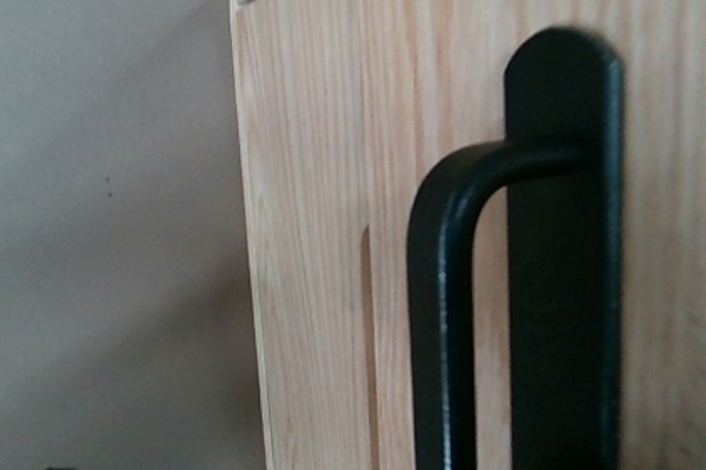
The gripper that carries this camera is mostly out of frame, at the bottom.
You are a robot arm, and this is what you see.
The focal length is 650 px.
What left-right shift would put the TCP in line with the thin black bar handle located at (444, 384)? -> Right by 3.7cm
